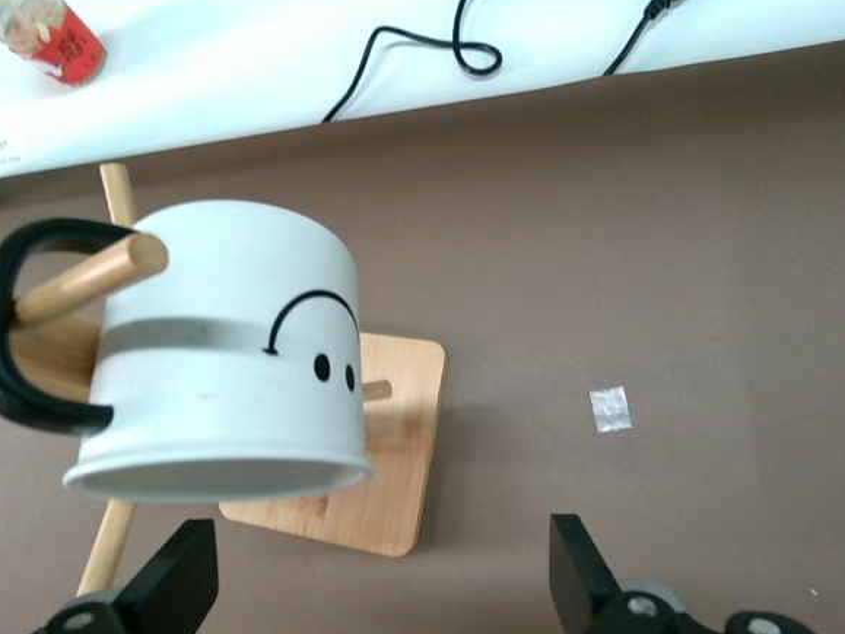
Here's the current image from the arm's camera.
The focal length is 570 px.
Distance from the fingertips to the cup located at 228,386: 6.1 centimetres.
With the gripper as reference, the small pale scrap located at 610,403 sits to the right.
Along the gripper's pointing direction, the small pale scrap located at 610,403 lies ahead of the fingertips by 24.3 centimetres.
